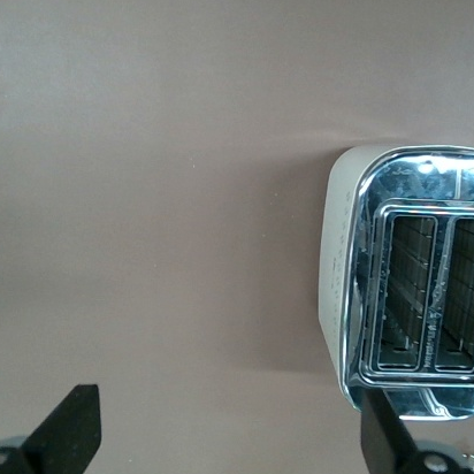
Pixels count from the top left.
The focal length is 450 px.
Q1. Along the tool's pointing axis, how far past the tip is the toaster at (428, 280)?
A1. About 22.1 centimetres

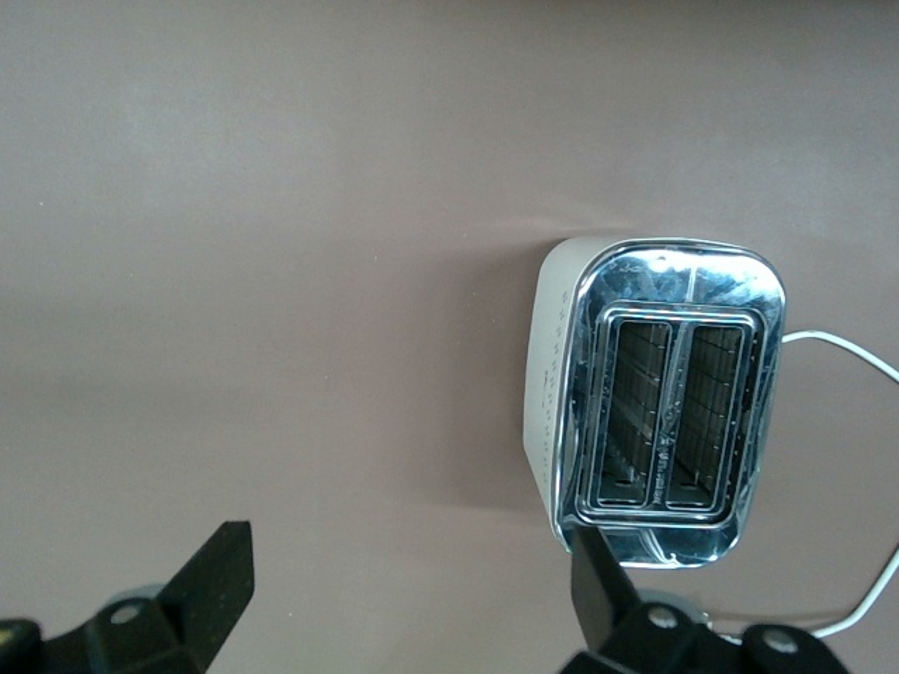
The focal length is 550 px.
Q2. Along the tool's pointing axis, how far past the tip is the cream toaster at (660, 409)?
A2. About 22.6 centimetres

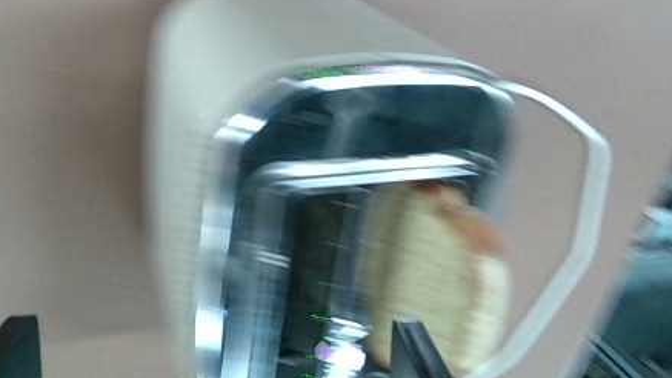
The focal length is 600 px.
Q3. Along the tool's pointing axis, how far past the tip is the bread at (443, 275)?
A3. About 10.9 centimetres

